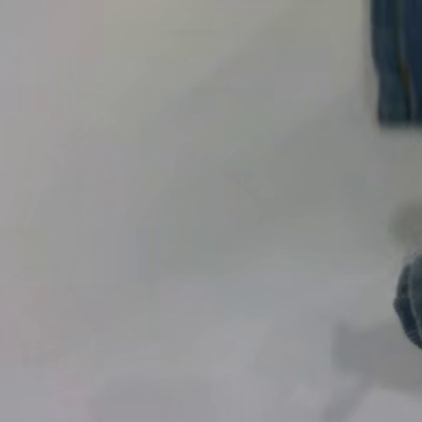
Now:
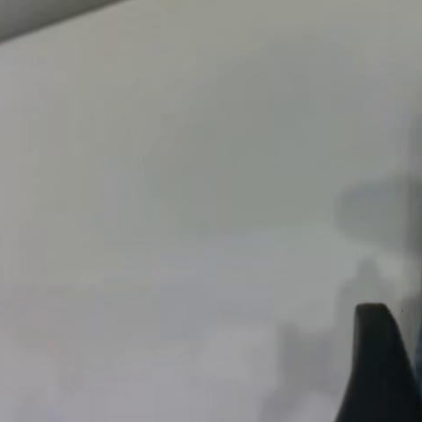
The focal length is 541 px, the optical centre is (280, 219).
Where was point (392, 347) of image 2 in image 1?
on the gripper
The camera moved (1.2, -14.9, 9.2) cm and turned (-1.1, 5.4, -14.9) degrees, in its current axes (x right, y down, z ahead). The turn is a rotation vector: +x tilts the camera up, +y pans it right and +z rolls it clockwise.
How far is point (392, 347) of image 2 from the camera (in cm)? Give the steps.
In image 1: it moves with the camera, so can't triangulate
Depth by eye ≈ 10.4 cm
